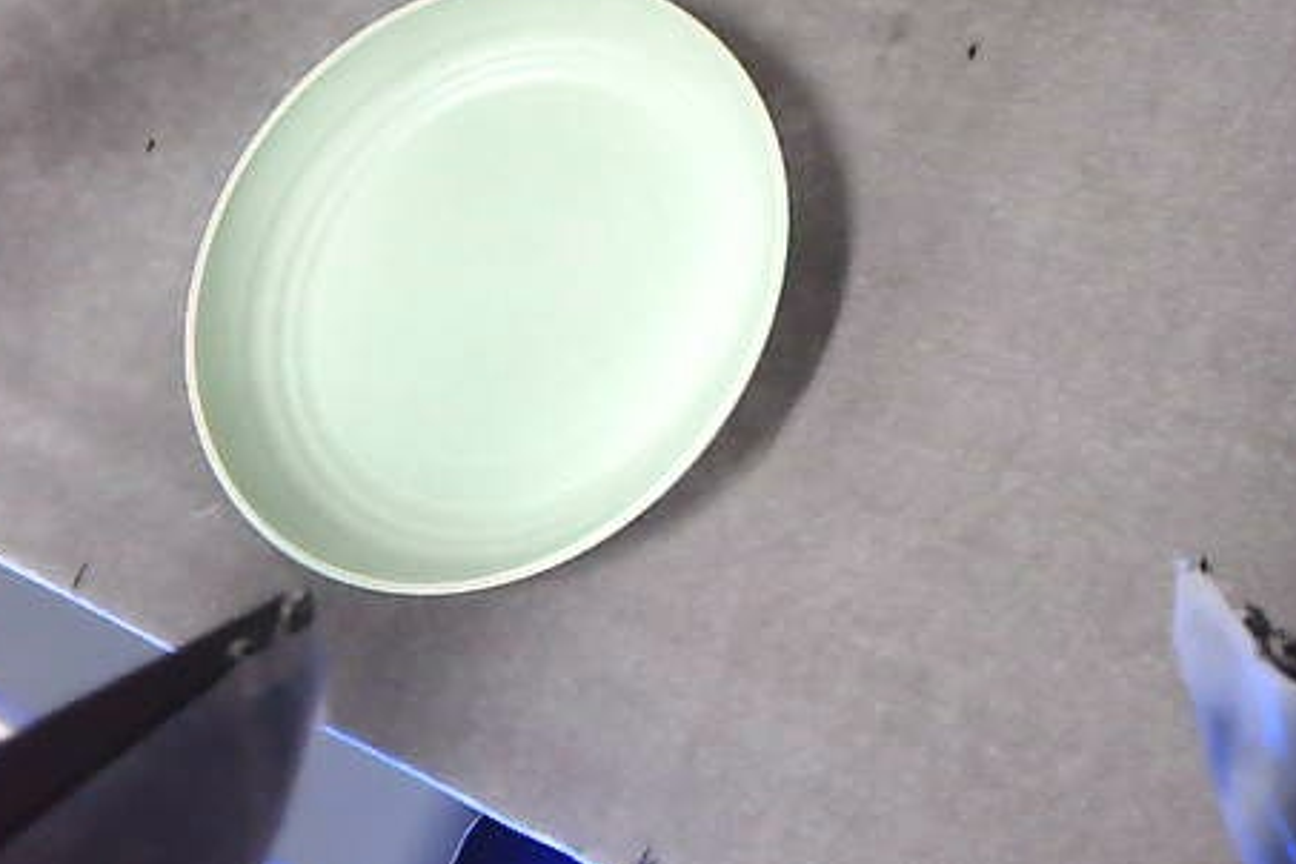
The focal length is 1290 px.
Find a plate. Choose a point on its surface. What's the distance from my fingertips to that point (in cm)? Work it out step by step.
Where the fingertips would meet: at (760, 625), depth ≈ 13.4 cm
Plate: at (487, 281), depth ≈ 39.9 cm
Ahead = object depth - fingertip depth = 39.9 - 13.4 = 26.5 cm
Right of the fingertips ≈ -8.5 cm
Down from the fingertips ≈ -5.5 cm
Straight-line distance = √(ahead² + right² + down²) = √(26.5² + (-8.5)² + (-5.5)²) = 28.4 cm
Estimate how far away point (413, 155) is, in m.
0.423
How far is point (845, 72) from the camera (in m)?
0.391
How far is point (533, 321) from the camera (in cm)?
39.0
